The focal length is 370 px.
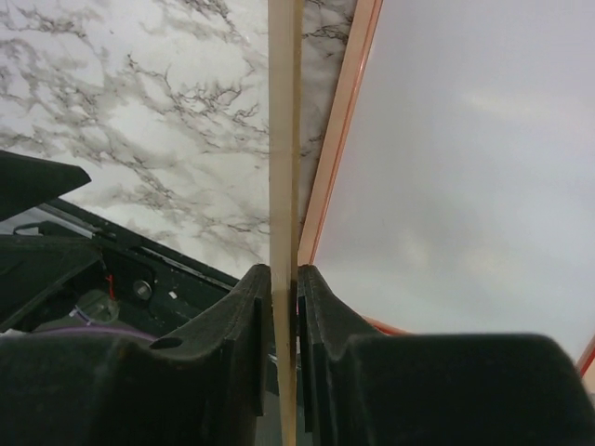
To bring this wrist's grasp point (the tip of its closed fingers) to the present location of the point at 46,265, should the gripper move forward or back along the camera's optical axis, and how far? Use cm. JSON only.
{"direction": "forward", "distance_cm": 4.2}

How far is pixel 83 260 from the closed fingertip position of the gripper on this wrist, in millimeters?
126

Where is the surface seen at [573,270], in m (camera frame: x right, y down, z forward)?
(0.274, 0.046, 0.362)

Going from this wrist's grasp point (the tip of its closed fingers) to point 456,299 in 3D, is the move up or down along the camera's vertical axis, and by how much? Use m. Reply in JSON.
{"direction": "down", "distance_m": 0.063}

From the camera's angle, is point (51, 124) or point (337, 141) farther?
point (51, 124)

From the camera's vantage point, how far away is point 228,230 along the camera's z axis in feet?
1.505

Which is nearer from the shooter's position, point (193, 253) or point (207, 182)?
point (207, 182)

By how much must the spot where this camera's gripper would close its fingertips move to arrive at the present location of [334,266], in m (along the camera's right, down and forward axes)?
(0.046, 0.029, 0.283)

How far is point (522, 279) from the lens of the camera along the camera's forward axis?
1.240 feet

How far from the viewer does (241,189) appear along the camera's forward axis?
0.436 metres

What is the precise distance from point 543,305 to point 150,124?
0.490 metres

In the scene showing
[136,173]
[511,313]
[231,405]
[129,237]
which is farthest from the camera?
[129,237]

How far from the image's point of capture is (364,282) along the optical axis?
1.405 feet

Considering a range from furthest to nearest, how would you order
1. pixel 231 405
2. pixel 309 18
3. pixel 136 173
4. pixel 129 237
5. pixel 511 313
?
pixel 129 237
pixel 136 173
pixel 511 313
pixel 309 18
pixel 231 405

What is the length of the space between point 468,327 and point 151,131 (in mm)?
440

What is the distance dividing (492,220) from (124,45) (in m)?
0.455

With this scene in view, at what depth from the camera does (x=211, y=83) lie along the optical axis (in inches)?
16.04

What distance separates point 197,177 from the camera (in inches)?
17.63

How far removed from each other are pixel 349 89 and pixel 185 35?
7.69 inches

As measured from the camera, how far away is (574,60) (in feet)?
1.026

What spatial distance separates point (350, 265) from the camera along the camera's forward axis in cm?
42.7

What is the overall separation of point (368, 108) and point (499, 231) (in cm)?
18.4

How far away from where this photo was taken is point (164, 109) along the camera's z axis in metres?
0.433

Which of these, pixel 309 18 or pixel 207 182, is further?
pixel 207 182

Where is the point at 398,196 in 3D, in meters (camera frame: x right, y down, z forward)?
(0.105, -0.030, 0.388)

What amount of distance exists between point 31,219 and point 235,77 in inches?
15.85

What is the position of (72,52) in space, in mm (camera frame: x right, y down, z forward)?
(-280, -213, 444)
